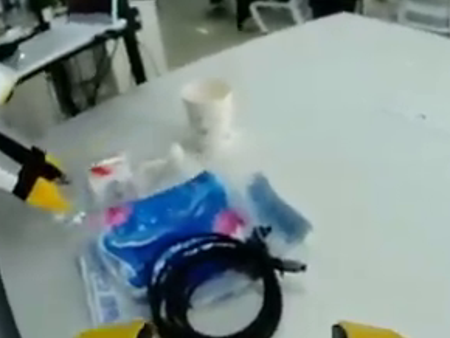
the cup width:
5 cm
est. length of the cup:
10 cm
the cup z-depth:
39 cm
